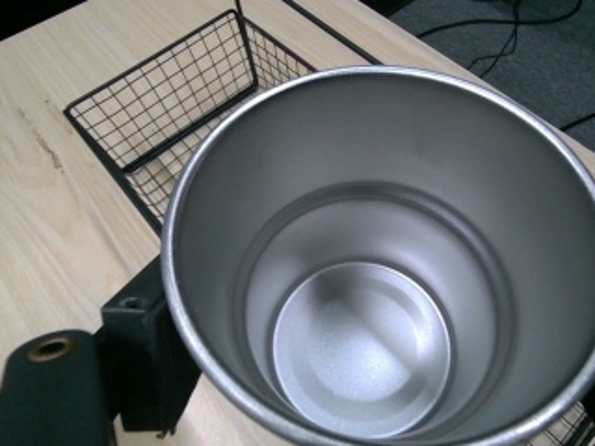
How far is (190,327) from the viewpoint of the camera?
6.2cm

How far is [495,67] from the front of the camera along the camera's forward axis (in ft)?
4.090

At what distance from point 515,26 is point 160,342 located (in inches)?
64.10

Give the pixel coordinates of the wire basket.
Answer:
[170, 84]

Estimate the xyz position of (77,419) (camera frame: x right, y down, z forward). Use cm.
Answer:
(-2.6, 2.4, 5.1)

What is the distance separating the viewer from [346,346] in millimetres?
116

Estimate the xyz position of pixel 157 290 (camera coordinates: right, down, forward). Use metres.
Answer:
(-0.025, 0.012, 0.074)

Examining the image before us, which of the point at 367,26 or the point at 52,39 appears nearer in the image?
the point at 367,26

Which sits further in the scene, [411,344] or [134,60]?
[134,60]

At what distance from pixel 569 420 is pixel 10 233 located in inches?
16.46

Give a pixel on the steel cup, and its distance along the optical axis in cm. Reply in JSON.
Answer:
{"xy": [361, 350], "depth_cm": 11.4}

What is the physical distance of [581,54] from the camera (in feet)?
4.043

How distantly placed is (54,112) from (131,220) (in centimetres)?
15.3

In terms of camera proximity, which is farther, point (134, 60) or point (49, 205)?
point (134, 60)

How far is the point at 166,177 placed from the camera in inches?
13.57

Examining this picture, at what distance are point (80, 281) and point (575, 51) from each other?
1545mm

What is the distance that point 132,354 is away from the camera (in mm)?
70

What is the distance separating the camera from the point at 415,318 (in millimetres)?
117

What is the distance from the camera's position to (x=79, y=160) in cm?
36.4
